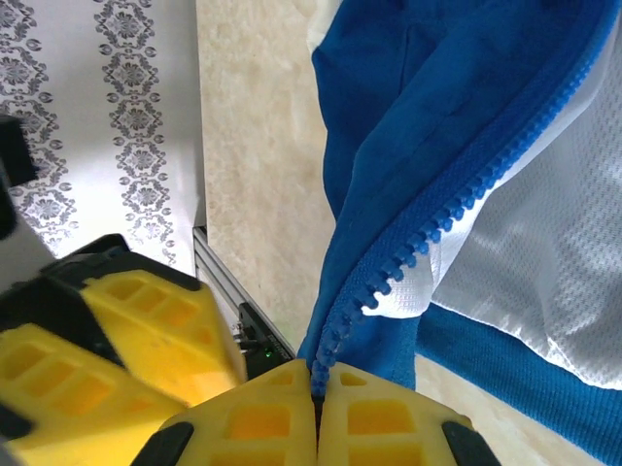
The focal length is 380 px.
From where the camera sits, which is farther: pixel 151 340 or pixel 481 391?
pixel 481 391

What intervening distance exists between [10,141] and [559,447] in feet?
0.84

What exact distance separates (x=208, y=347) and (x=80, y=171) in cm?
53.5

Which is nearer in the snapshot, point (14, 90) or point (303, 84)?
point (303, 84)

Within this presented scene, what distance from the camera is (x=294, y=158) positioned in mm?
333

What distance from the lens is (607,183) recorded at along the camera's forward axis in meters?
0.14

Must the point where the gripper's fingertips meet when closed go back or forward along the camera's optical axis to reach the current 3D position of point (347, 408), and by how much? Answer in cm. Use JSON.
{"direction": "back", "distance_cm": 2.4}

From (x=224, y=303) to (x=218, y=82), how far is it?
320mm

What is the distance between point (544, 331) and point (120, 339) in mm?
168

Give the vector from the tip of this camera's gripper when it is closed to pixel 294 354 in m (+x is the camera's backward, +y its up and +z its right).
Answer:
(-0.315, -0.091, -0.018)

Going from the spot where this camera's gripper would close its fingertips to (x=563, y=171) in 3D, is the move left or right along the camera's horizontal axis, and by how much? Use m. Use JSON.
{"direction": "right", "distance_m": 0.098}

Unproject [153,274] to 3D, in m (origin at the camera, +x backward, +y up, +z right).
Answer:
(-0.137, -0.013, -0.057)

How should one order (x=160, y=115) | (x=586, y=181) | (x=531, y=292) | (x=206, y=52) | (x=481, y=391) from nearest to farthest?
(x=586, y=181) → (x=531, y=292) → (x=481, y=391) → (x=206, y=52) → (x=160, y=115)

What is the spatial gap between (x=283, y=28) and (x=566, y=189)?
9.91 inches

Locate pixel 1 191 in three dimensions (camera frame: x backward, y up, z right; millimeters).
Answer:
(-125, 15, -103)

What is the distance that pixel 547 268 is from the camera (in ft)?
0.52

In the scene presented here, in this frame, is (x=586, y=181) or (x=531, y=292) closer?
(x=586, y=181)

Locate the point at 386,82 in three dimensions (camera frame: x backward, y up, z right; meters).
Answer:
(-0.198, 0.081, 0.039)

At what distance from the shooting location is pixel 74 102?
500 millimetres

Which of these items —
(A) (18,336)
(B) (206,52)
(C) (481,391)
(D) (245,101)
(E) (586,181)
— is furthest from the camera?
(B) (206,52)

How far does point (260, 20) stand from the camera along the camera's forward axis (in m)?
0.34

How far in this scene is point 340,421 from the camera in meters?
0.07

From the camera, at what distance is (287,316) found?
40.6cm

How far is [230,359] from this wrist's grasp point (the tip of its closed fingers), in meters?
0.03

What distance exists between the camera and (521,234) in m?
0.17

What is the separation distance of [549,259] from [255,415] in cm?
14.1

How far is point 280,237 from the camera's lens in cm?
38.6
